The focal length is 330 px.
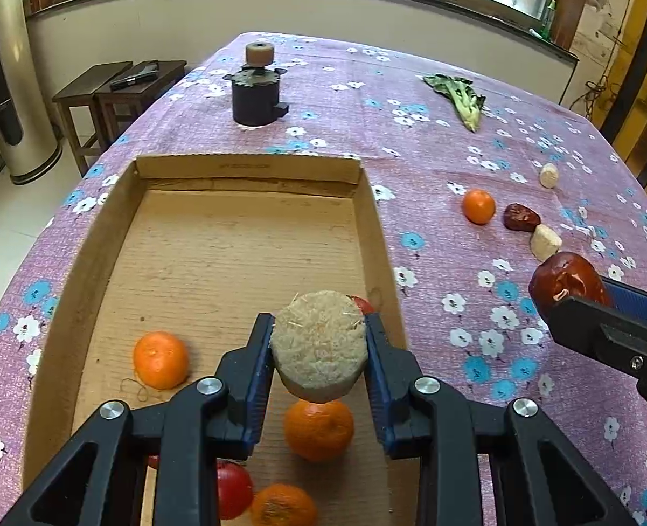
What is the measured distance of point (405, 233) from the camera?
275 millimetres

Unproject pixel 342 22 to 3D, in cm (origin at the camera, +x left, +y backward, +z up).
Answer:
(-7.9, -104.4, 92.9)

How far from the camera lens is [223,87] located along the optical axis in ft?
1.333

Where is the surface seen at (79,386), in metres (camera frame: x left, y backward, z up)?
(0.156, -0.161, -0.084)

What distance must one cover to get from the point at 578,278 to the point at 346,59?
586mm

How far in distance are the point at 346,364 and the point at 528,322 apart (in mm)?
217

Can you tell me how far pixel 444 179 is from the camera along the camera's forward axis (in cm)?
33.3

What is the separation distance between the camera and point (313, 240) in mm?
260

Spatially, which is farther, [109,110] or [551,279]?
[109,110]

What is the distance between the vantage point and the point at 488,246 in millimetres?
283

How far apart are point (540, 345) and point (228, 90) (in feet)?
1.536

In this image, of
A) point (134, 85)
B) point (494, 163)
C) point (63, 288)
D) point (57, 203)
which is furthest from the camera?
point (57, 203)

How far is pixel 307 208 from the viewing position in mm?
281

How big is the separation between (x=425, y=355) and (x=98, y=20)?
1.810 meters

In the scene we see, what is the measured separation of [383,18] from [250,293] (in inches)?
50.34

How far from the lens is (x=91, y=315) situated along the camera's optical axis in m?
0.187

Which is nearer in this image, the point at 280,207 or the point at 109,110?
the point at 280,207

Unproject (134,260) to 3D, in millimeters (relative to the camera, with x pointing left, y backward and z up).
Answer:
(144, -225, 0)

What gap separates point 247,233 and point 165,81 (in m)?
1.230

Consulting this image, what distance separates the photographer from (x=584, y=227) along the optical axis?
32.4 centimetres

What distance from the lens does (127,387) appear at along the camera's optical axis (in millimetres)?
169

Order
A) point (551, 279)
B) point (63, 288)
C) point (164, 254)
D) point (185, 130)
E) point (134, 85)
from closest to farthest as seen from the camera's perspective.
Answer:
point (551, 279)
point (63, 288)
point (164, 254)
point (185, 130)
point (134, 85)

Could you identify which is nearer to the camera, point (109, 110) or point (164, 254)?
point (164, 254)
